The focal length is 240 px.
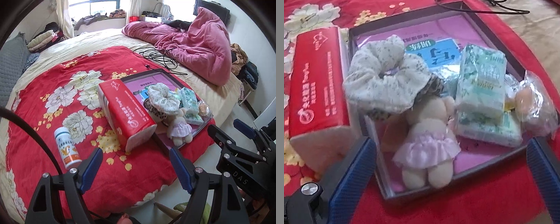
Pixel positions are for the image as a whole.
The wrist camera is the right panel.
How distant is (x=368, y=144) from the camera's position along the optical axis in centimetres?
11.6

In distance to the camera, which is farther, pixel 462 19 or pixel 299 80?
pixel 462 19

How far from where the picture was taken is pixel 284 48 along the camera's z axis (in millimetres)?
436

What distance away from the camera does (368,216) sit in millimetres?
243

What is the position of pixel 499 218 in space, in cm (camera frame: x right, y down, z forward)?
(8.5, 12.9, 25.1)

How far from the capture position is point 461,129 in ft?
0.866

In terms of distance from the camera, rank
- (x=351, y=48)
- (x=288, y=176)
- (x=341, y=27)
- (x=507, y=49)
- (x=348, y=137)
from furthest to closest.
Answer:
(x=341, y=27) > (x=351, y=48) > (x=507, y=49) > (x=288, y=176) > (x=348, y=137)

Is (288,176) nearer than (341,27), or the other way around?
(288,176)

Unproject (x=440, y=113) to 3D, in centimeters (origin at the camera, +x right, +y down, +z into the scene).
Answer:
(1.9, 0.2, 25.1)

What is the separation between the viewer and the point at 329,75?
26.1cm

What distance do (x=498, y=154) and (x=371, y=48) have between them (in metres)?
0.188

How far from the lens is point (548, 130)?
0.775 feet

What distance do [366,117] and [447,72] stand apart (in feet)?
0.392

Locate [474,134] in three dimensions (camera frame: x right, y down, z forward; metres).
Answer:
(0.058, 0.027, 0.263)

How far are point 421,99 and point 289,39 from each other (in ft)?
1.268

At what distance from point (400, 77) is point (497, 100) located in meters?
0.105

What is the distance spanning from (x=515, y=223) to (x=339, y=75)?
0.277 meters

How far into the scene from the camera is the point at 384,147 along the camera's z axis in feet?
0.934

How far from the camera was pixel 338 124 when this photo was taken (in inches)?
8.87

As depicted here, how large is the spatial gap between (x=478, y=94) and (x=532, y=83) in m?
0.071

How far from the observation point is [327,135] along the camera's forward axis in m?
0.227

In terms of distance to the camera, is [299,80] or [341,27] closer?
[299,80]

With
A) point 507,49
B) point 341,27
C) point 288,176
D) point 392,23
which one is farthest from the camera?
point 341,27
